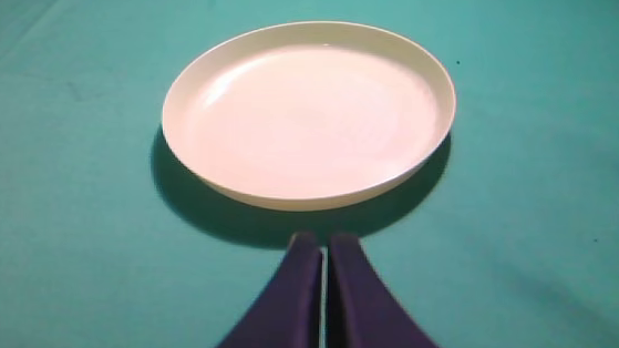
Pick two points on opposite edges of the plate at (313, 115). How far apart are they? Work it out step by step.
True size ≈ 18.0 cm
Edge pixels: (163, 115), (453, 115)
Size in the image = 453 − 163 = 290 px
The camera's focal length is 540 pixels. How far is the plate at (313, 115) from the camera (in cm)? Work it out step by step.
Depth = focal length × true size ÷ size in the image = 540 × 18.0 ÷ 290 = 33.5 cm
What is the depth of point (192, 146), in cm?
33.8
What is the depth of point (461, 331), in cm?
24.2
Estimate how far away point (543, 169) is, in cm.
31.6
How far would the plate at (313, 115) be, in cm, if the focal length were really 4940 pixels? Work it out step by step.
Depth = focal length × true size ÷ size in the image = 4940 × 18.0 ÷ 290 = 306.6 cm
